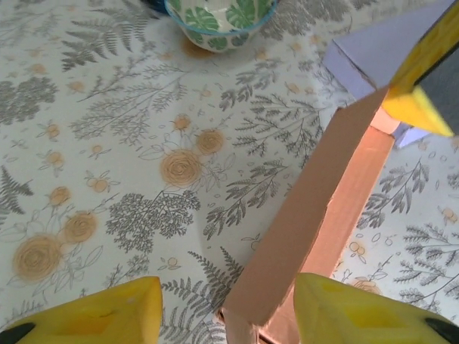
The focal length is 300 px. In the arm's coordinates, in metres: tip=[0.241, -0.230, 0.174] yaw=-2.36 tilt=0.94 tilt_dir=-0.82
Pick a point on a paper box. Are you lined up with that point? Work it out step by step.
Paper box: at (364, 58)
Where the gripper would land if it went straight down: (222, 319)
Gap right in the image ≈ 0.155 m
Gap up in the image ≈ 0.249 m
Image right, in the arm's axes = (cos(yaw), sin(yaw)) = (cos(-2.36), sin(-2.36)) = (-0.710, -0.704)
Image up, in the arm's axes = (-sin(yaw), cos(yaw)) = (0.704, -0.710)
Move = gap right × image right + gap up × image up = 0.155 × (-0.710, -0.704) + 0.249 × (0.704, -0.710) = (0.065, -0.286) m
New position = tip + move = (0.241, -0.230) + (0.065, -0.286) = (0.306, -0.516) m
Distance to move = √(0.065² + (-0.286)²) = 0.293 m
Lined up (within 0.02 m)? 0.293 ≥ 0.02, so no
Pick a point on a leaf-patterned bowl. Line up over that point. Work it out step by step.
Leaf-patterned bowl: at (209, 20)
Where the gripper would land if it went straight down: (222, 319)
Gap right in the image ≈ -0.013 m
Gap up in the image ≈ 0.339 m
Image right, in the arm's axes = (cos(yaw), sin(yaw)) = (cos(-2.36), sin(-2.36)) = (-0.710, -0.704)
Image up, in the arm's axes = (-sin(yaw), cos(yaw)) = (0.704, -0.710)
Move = gap right × image right + gap up × image up = -0.013 × (-0.710, -0.704) + 0.339 × (0.704, -0.710) = (0.248, -0.232) m
New position = tip + move = (0.241, -0.230) + (0.248, -0.232) = (0.489, -0.462) m
Distance to move = √(0.248² + (-0.232)²) = 0.340 m
Lined up before the move (within 0.02 m)? 0.340 ≥ 0.02, so no
